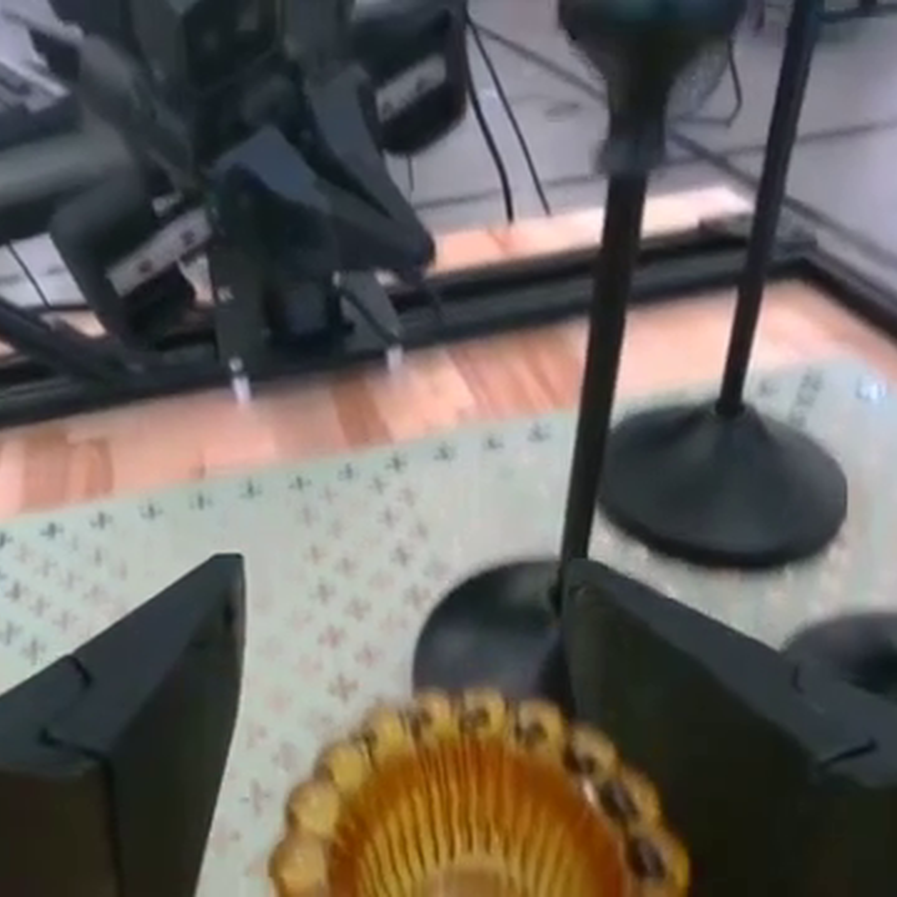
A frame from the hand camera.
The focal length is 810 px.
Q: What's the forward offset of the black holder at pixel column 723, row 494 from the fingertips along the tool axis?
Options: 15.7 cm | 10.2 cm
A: 10.2 cm
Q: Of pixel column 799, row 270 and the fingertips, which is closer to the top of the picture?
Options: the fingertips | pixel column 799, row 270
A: pixel column 799, row 270
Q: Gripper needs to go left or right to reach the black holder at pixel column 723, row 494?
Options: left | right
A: right
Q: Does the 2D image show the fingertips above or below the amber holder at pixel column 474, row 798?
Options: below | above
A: above
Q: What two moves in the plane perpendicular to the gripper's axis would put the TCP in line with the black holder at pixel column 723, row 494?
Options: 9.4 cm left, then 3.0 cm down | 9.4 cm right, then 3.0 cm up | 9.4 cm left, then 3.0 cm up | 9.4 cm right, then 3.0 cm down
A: 9.4 cm right, then 3.0 cm down
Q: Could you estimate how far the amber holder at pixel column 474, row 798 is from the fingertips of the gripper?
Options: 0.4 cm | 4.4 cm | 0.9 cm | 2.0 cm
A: 4.4 cm
